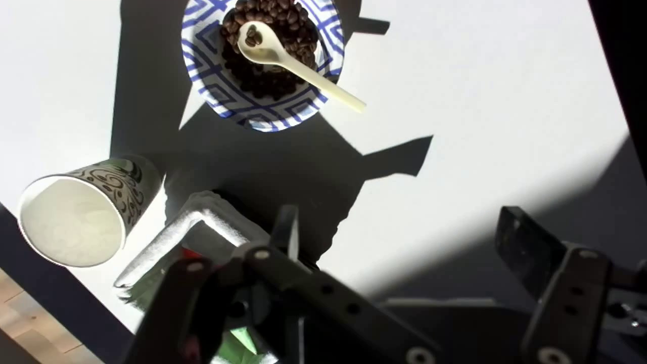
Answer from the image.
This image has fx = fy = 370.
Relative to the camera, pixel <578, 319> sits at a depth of 8.2 cm.
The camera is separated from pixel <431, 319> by 9.0 cm.
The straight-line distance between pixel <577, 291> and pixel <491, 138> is 35.7 cm.
